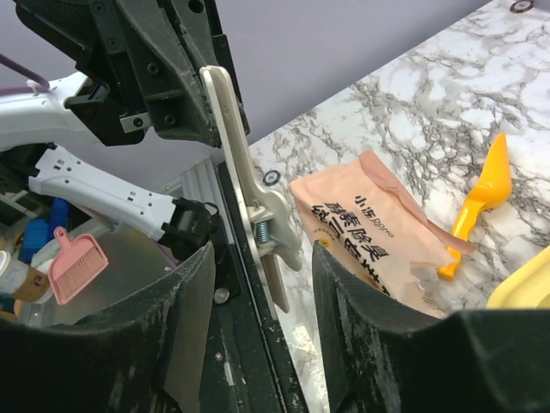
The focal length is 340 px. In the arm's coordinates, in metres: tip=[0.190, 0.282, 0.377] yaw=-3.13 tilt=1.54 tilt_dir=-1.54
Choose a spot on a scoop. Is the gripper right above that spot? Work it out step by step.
Scoop: pixel (491, 191)
Going straight down, the gripper lands at: (387, 391)
Error right in the image ≈ 0.189 m
Error up in the image ≈ 0.216 m
Image right, in the arm's axes = (cos(yaw), sin(yaw)) = (cos(-3.13), sin(-3.13)) = (-1.000, -0.012)
Image up, in the arm's axes = (-sin(yaw), cos(yaw)) = (0.012, -1.000)
Move = error right * image right + error up * image up = 0.189 * (-1.000, -0.012) + 0.216 * (0.012, -1.000) = (-0.186, -0.218) m
Target = tip + move = (0.190, 0.282) + (-0.186, -0.218) = (0.004, 0.064) m
Length of the move = sqrt((-0.186)^2 + (-0.218)^2) = 0.287 m
Lined up (within 0.02 m)? 0.287 >= 0.02, so no
